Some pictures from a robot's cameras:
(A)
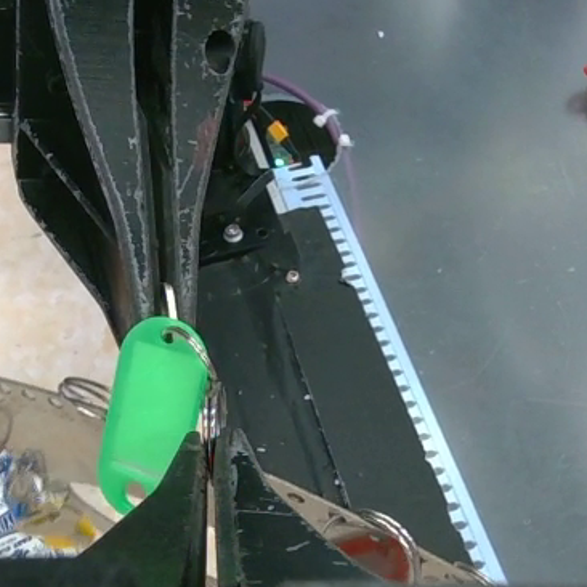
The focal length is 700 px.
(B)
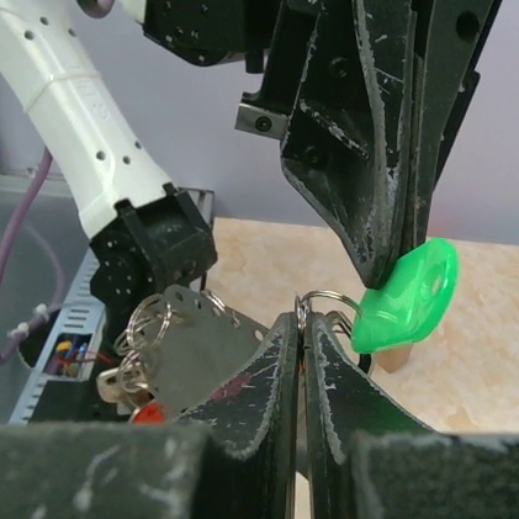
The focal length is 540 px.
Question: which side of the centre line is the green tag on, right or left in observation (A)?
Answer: left

